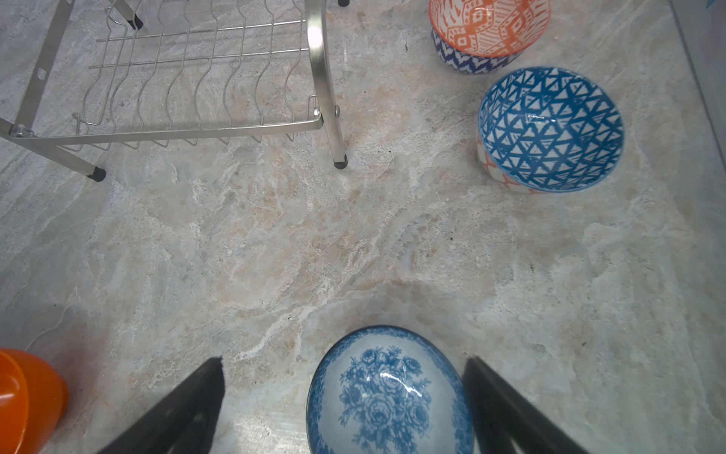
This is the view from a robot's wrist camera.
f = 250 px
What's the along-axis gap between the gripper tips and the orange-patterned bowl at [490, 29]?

Around 303mm forward.

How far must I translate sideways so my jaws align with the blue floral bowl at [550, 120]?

About 214mm to the right.

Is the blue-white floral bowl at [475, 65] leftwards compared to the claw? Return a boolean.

false

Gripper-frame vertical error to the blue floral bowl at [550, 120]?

Move the gripper 62mm up.

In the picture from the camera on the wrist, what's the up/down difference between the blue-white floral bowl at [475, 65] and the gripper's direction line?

Approximately 109mm up.

